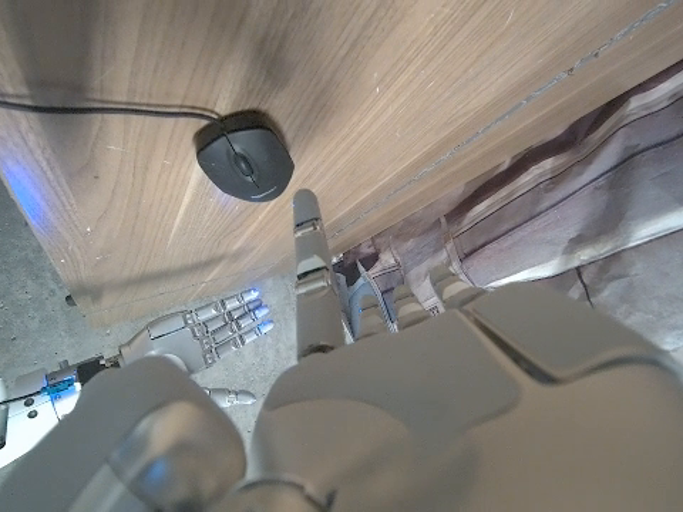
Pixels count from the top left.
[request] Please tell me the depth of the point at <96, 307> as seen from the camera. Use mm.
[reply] 562
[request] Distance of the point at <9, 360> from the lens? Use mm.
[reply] 681
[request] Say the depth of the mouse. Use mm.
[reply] 217
